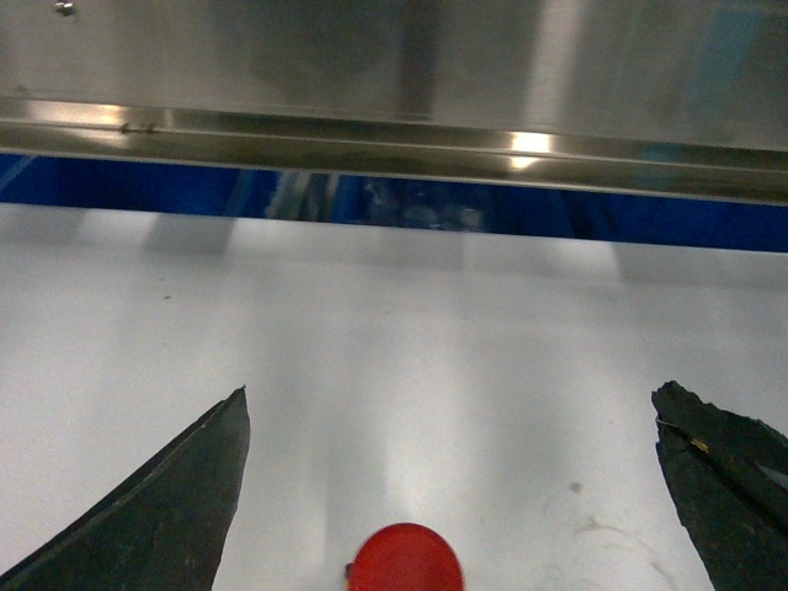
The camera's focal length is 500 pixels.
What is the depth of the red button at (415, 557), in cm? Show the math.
True span ≈ 3.4 cm
Edges: (356, 557), (456, 557)
Apparent span = 456 − 356 = 100 px
Distance from the camera = focal length × true span / apparent span = 500 × 3.4 / 100 = 17.0 cm
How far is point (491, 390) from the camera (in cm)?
28.5
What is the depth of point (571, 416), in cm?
27.9
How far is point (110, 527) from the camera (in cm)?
6.6
